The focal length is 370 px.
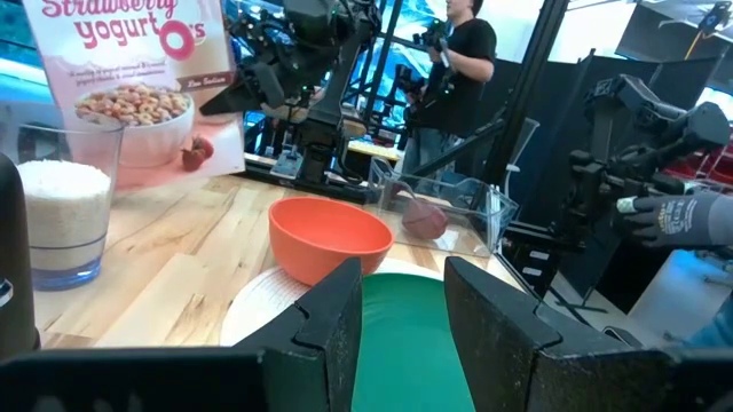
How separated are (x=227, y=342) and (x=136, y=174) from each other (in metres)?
0.302

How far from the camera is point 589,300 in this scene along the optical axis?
3054 millimetres

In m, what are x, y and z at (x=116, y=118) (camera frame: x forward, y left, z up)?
(0.447, 0.309, 0.111)

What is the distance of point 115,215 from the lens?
1.552 ft

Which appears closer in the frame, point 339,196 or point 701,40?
point 339,196

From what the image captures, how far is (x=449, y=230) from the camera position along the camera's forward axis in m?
0.671

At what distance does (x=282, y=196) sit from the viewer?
70.7 cm

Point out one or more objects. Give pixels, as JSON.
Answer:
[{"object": "person", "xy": [458, 57]}]

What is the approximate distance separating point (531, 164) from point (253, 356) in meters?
3.914

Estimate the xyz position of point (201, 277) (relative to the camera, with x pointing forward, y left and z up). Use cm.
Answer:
(40.5, 18.6, -7.4)

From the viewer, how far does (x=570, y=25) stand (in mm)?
3842

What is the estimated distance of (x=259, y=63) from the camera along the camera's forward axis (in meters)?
0.485

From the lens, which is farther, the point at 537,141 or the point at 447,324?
the point at 537,141

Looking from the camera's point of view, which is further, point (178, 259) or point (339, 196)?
point (339, 196)

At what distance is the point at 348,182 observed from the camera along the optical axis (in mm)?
822

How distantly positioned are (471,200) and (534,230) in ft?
0.726

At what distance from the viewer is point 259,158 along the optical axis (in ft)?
2.682
